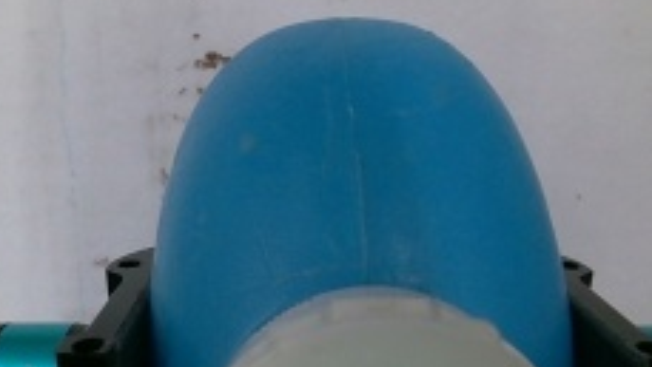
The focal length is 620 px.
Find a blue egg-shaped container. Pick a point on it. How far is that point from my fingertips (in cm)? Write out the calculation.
Where the fingertips would meet: pixel (340, 320), depth: about 11.4 cm
Blue egg-shaped container: pixel (357, 183), depth: about 8.3 cm
Ahead = object depth - fingertip depth = 8.3 - 11.4 = -3.1 cm
Right of the fingertips: about 0.0 cm
Down from the fingertips: about -2.0 cm
Distance = sqrt(ahead^2 + right^2 + down^2) = sqrt((-3.1)^2 + 0.0^2 + (-2.0)^2) = 3.7 cm
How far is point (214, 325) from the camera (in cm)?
8.2
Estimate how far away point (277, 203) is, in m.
0.08
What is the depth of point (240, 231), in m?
0.08
